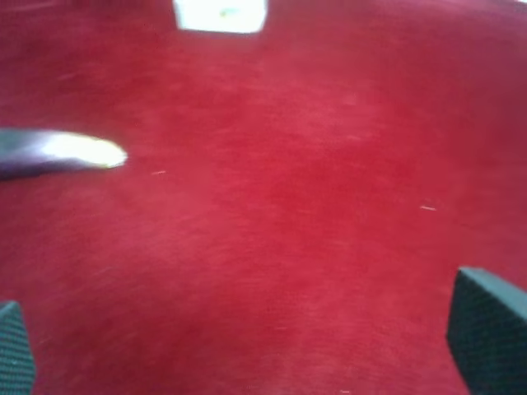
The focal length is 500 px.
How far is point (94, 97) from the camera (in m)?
0.510
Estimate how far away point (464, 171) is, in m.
0.453
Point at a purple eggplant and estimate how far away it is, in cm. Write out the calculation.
Pixel: (30, 151)
Endpoints: (63, 131), (63, 170)
Size in the image = 170 - 131 = 39 px
True size ~ 3.4 cm
Depth = focal length * true size / size in the image = 500 * 3.4 / 39 = 43.6 cm
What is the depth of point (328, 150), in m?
0.469
